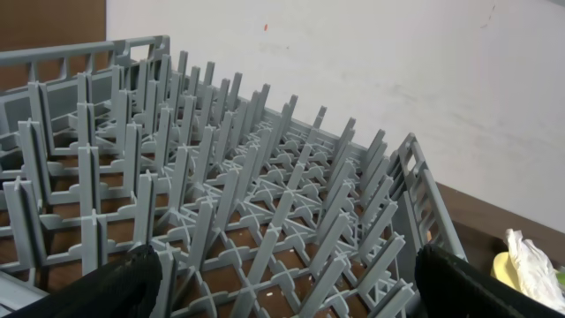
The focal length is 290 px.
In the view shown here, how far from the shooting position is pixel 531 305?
5.8cm

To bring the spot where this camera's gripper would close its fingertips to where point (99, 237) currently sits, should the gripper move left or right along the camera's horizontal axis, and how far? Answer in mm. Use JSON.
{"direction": "left", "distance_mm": 119}

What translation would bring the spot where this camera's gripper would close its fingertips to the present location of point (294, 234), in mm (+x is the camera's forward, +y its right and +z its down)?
(221, 12, 49)

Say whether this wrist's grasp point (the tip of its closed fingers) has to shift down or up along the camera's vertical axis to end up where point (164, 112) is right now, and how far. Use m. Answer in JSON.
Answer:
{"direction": "up", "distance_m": 0.085}

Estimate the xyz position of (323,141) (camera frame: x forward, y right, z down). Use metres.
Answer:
(0.554, 0.075, -0.034)

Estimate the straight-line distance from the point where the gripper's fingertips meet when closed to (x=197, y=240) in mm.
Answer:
160

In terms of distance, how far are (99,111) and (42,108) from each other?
0.404 ft

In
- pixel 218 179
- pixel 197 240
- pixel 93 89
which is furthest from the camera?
pixel 93 89

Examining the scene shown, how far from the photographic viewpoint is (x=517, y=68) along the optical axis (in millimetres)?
494

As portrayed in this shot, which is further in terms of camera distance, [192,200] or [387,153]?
[387,153]

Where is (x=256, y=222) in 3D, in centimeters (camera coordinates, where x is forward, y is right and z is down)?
(31.6, -3.1, 6.9)

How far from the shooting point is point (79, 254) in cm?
23.3

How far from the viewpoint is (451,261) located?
7.8cm

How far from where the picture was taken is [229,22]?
1.865 ft

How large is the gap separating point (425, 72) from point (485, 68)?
99 mm

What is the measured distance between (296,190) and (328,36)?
0.32m

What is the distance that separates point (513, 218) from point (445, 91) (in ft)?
0.98

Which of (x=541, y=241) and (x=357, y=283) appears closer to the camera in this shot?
(x=357, y=283)

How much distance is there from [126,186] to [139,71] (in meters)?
0.26

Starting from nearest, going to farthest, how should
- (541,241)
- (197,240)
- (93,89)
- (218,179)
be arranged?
(197,240) → (218,179) → (93,89) → (541,241)

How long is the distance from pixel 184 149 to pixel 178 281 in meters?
0.12

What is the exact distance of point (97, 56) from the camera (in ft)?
1.30

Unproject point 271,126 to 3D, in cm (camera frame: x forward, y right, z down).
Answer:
(50.6, -2.3, -5.7)

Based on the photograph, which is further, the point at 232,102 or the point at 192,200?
the point at 232,102

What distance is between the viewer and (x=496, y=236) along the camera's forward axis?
1.632 ft

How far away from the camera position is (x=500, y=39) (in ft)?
1.58

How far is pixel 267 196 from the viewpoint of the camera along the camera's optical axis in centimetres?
36.6
